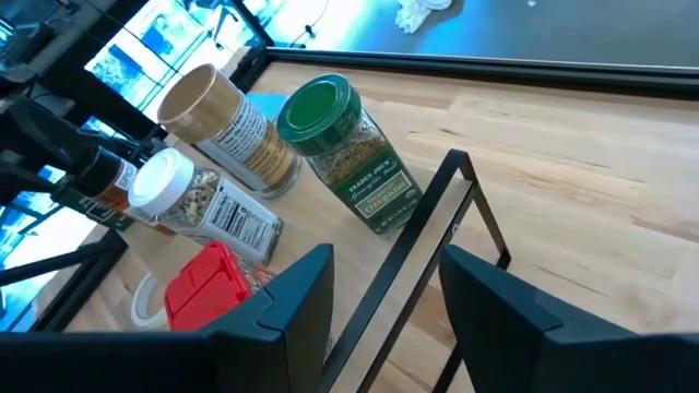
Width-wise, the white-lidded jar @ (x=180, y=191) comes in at 48mm.
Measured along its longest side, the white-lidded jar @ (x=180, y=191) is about 108mm.
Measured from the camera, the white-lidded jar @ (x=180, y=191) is 220mm away.
